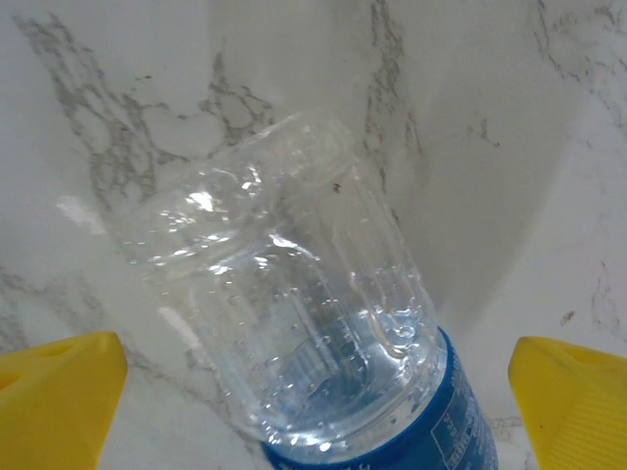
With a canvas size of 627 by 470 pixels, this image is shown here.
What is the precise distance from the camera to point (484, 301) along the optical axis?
0.156m

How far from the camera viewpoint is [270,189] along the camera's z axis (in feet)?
0.435

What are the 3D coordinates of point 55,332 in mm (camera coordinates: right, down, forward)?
(-89, 34, 131)

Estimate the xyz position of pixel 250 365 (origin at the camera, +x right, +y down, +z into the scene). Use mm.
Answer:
(-23, 50, 144)

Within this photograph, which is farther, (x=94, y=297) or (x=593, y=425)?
(x=94, y=297)

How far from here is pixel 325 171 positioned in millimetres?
134

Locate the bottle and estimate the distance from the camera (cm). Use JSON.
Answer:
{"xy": [295, 313], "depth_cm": 14.3}

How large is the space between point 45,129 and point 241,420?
12.4cm

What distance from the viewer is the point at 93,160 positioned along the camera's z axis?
0.398ft

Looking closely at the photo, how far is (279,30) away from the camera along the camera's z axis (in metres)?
0.122

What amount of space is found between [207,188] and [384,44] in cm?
7.7

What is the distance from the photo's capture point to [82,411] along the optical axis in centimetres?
8.1

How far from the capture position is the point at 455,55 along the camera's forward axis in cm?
13.3

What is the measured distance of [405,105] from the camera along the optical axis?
13.4 centimetres

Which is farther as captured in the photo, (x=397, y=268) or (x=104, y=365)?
(x=397, y=268)

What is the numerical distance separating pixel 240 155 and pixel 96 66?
0.050 metres

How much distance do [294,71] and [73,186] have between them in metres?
0.080

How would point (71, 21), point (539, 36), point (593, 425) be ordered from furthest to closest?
point (539, 36) → point (71, 21) → point (593, 425)
